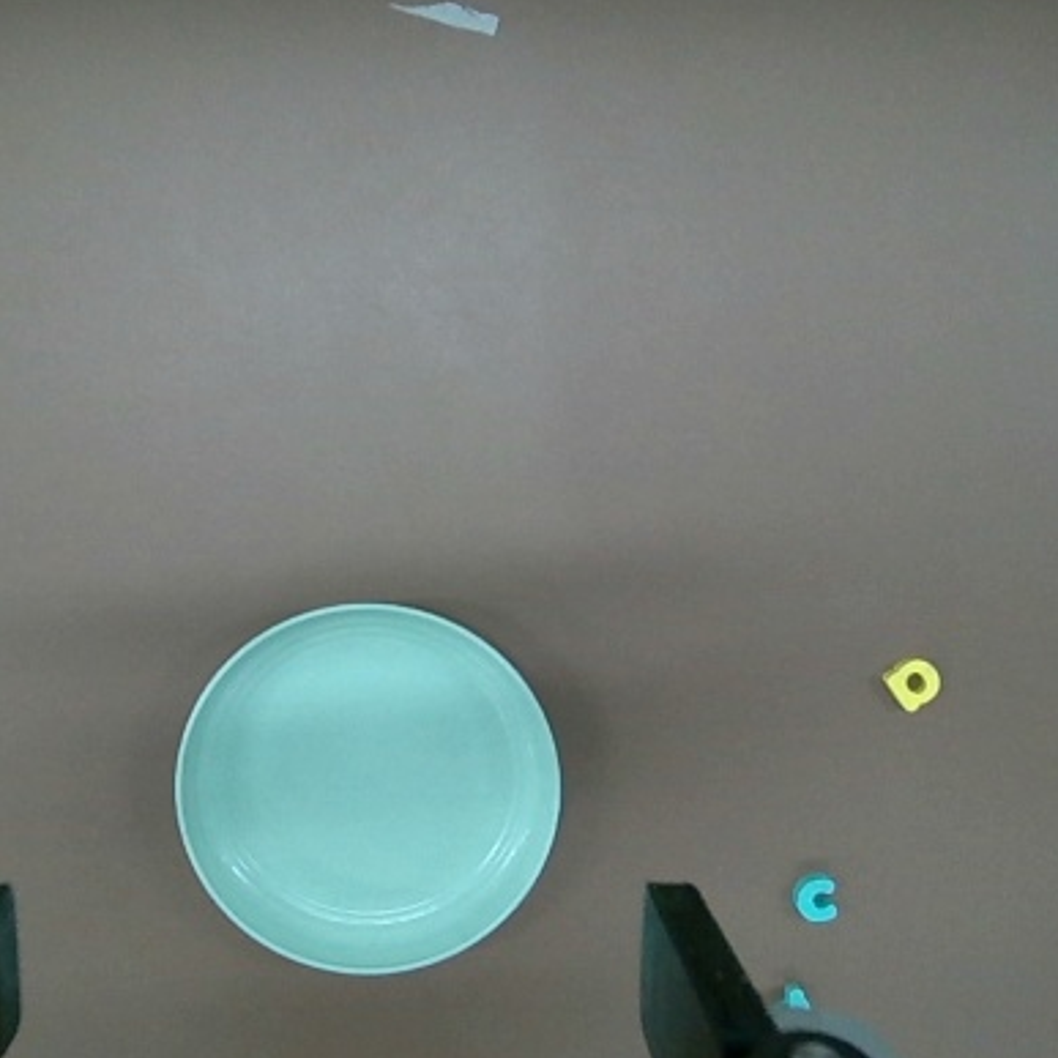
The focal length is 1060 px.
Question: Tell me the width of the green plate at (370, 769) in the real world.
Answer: 20 centimeters

